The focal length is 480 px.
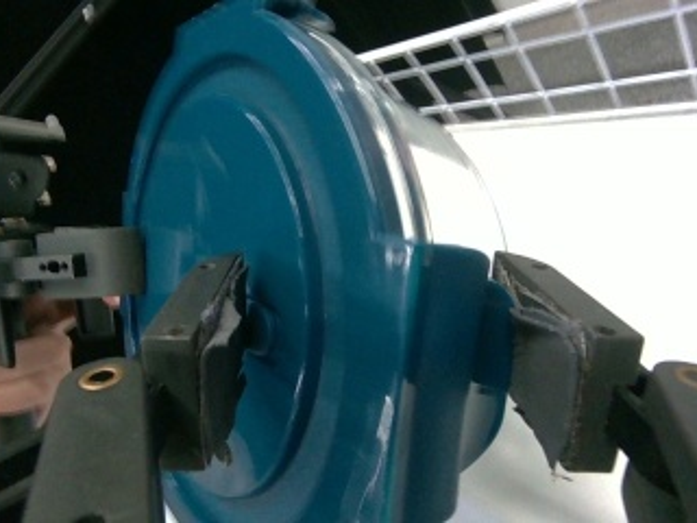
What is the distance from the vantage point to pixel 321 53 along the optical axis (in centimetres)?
8.6

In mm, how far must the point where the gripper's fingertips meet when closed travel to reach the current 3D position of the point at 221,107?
58

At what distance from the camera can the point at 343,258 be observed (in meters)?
0.08

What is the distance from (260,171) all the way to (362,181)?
31mm

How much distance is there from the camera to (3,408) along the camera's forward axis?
8.40 inches

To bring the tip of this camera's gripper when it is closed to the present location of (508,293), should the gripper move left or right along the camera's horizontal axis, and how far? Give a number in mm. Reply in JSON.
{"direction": "right", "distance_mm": 24}

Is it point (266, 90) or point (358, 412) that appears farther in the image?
point (266, 90)

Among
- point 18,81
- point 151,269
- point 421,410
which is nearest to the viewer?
point 421,410

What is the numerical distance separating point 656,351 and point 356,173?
29.9cm

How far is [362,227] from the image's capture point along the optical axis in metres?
0.08

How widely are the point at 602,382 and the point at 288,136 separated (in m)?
0.07

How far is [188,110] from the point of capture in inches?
5.72

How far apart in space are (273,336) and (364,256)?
30mm

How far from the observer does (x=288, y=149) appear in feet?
0.30

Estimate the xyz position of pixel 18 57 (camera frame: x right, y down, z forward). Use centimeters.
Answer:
(-60.9, -37.6, 84.0)

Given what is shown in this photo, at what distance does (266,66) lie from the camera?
9.8 centimetres

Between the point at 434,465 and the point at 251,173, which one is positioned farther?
the point at 251,173

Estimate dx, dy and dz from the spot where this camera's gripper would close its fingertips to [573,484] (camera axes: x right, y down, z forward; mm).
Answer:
(132, 129, 178)

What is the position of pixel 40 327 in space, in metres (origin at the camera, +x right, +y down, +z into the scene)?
(-0.152, 0.033, 0.226)

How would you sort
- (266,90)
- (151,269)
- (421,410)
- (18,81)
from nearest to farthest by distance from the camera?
(421,410)
(266,90)
(151,269)
(18,81)

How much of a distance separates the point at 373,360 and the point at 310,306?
16 mm

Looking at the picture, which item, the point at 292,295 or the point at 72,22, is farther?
the point at 72,22

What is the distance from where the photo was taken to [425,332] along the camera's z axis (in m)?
0.07

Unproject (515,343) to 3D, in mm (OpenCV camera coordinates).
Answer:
(29, 14, 83)

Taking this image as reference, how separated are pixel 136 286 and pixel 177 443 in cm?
12.6

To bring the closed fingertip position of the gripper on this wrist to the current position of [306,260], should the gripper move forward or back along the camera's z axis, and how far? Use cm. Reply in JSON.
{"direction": "back", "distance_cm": 2.7}

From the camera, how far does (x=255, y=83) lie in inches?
4.06
